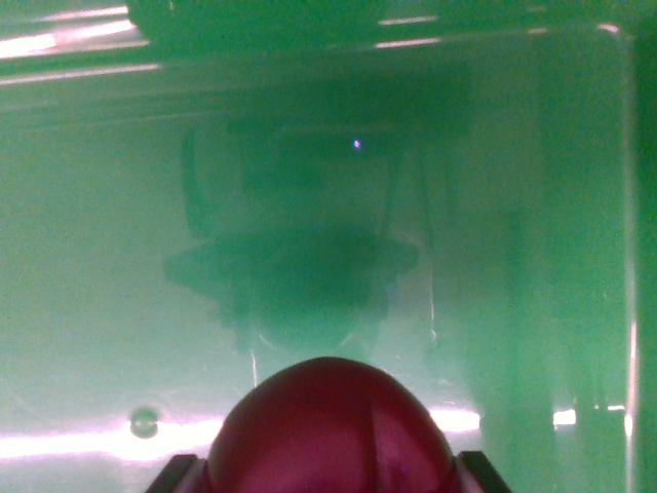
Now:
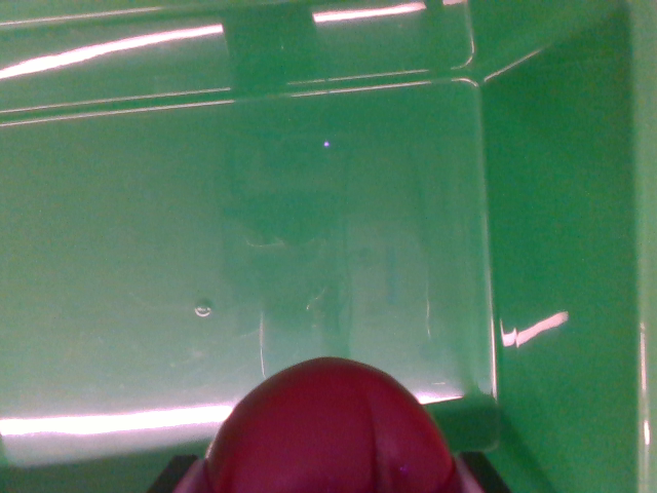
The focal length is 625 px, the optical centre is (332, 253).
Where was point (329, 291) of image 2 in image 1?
hidden
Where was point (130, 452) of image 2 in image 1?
out of view
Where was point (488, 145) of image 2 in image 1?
[646, 144]
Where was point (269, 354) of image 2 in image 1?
out of view
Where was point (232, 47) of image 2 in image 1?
out of view
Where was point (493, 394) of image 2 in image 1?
out of view
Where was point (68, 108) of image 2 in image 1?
out of view
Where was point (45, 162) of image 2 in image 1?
out of view
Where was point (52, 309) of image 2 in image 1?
out of view
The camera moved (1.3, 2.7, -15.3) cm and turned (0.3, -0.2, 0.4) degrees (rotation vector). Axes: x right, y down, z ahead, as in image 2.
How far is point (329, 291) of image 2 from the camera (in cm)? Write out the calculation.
In image 1: hidden, so can't triangulate
Depth by eye: about 36.5 cm
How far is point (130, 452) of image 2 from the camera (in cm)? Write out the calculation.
In image 1: out of view, so can't triangulate
Depth by eye: about 37.4 cm
